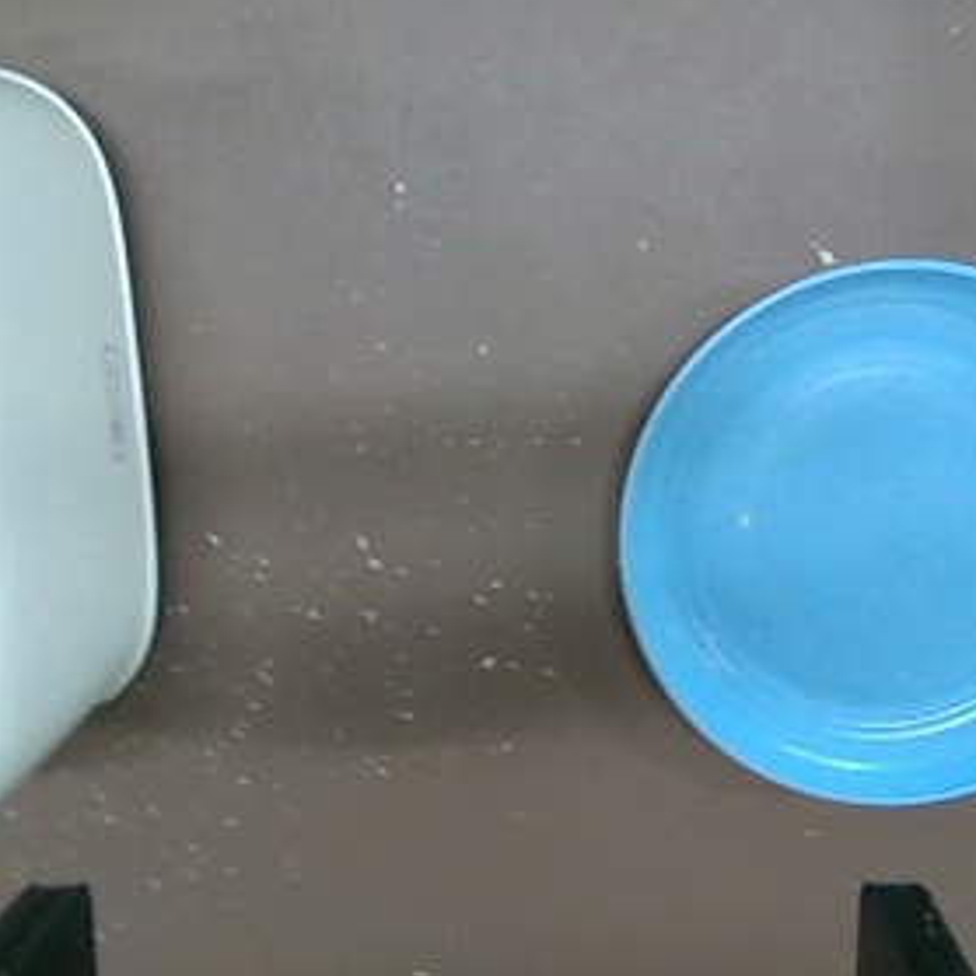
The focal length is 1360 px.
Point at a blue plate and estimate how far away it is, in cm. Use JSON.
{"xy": [897, 498], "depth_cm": 49.7}
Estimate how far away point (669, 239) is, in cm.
49.1
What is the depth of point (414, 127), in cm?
48.2
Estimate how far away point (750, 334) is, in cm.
47.7
